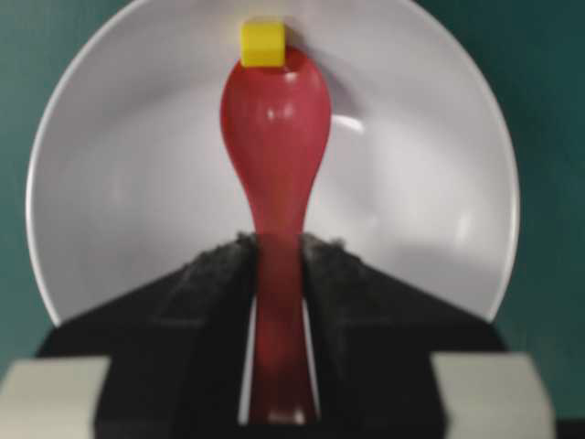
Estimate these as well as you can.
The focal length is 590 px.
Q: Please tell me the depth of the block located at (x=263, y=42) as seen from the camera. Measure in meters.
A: 0.180
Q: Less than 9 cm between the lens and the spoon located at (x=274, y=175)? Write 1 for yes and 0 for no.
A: 0
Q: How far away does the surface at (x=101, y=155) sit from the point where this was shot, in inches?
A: 8.6
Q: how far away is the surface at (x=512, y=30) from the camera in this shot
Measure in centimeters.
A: 24.7
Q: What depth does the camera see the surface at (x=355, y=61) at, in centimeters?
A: 21.3
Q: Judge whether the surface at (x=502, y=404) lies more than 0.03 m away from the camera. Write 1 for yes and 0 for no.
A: 1
